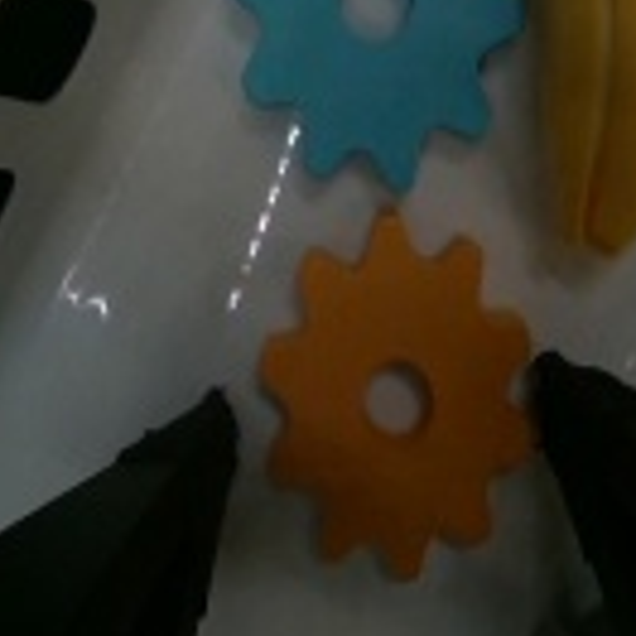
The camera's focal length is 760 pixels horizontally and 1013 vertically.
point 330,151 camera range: 14 cm.
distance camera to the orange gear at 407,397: 15 cm.
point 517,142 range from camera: 14 cm.
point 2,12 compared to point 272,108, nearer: Point 2,12.
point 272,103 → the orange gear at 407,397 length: 5 cm.
